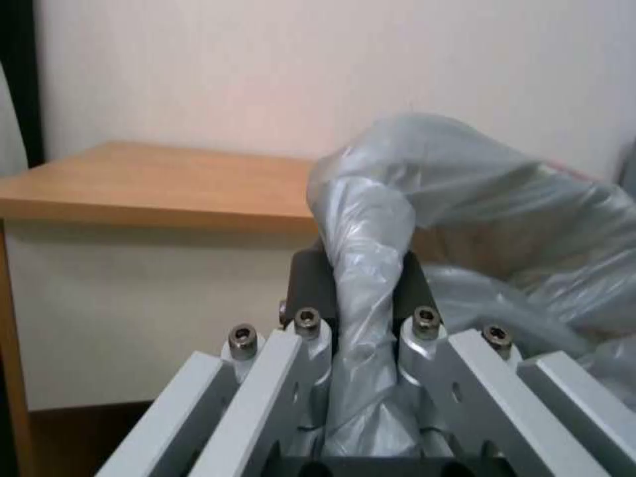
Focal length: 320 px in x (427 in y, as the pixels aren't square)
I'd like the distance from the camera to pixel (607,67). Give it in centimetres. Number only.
74
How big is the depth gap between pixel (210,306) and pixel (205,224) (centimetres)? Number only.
5
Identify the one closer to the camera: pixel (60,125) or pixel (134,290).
pixel (134,290)
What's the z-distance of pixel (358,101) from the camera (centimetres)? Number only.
63
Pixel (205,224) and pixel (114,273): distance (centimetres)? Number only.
9
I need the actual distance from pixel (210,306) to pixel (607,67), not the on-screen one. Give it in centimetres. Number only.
95
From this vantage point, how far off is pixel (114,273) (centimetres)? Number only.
28
